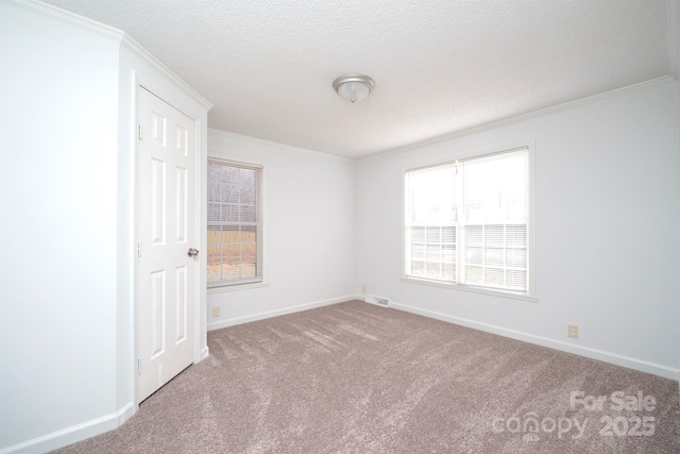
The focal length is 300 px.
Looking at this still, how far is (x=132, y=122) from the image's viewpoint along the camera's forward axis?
2033 millimetres

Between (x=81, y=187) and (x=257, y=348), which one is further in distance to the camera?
(x=257, y=348)

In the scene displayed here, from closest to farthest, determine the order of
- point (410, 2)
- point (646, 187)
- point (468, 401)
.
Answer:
point (410, 2) < point (468, 401) < point (646, 187)

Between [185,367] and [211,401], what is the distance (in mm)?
644

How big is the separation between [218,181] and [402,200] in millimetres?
2624

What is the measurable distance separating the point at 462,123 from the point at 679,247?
2194mm

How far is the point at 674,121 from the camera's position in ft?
8.10

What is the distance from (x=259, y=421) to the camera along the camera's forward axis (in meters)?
1.93

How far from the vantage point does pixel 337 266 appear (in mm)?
5141

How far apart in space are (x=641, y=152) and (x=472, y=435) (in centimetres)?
273

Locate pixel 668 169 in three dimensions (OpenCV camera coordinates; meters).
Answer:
(2.68, -0.47, 2.49)

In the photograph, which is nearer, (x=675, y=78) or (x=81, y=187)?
(x=81, y=187)

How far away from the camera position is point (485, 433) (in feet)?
5.95

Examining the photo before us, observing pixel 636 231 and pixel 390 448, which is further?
pixel 636 231

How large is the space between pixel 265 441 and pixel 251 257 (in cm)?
274

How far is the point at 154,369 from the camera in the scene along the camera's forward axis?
2248 mm

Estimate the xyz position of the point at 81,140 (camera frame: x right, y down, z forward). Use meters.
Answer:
(-1.52, -0.50, 1.79)

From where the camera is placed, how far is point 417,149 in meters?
4.45

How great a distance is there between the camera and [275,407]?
6.82 ft

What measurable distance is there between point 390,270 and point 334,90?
117 inches

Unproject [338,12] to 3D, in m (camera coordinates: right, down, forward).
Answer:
(-0.01, -1.23, 1.75)

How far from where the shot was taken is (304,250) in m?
4.72

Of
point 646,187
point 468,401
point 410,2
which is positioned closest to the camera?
point 410,2
